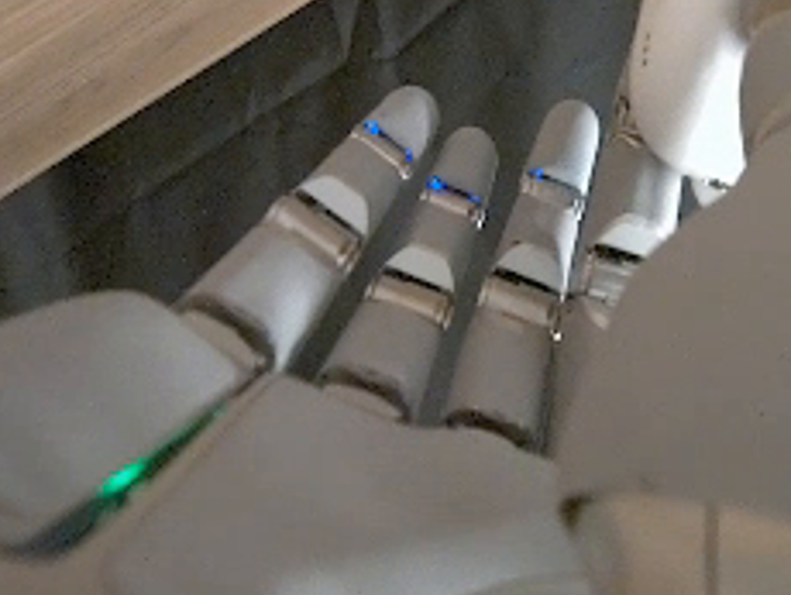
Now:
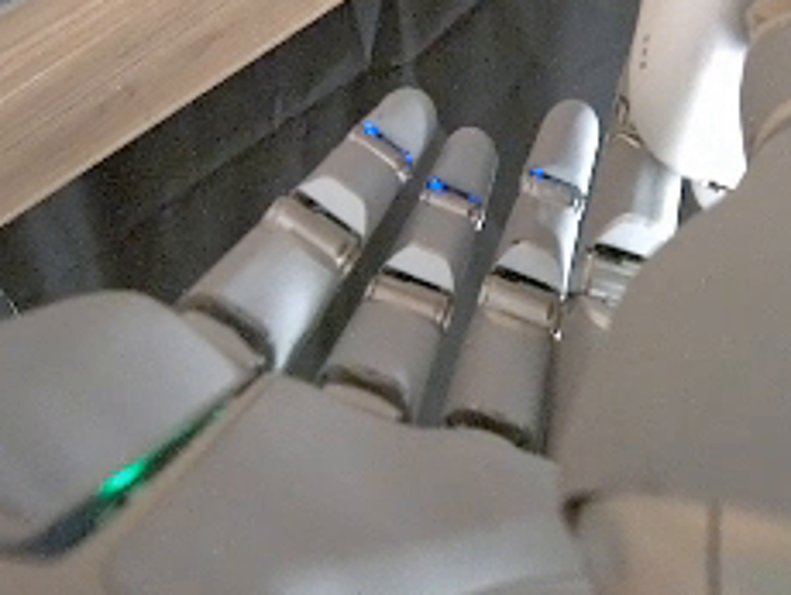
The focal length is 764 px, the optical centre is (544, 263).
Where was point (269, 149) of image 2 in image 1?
[242, 144]
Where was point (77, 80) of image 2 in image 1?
[39, 73]
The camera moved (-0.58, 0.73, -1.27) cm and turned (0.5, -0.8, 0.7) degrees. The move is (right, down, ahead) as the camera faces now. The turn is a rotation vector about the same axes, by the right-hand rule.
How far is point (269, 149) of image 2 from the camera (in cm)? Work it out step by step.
Match in image 1: (242, 144)
Lens distortion: small, but non-square pixels can throw off triangulation
Estimated depth ≈ 61.2 cm
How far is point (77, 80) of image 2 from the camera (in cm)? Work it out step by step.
Match in image 1: (39, 73)
Lens distortion: small, but non-square pixels can throw off triangulation
Estimated depth ≈ 45.2 cm
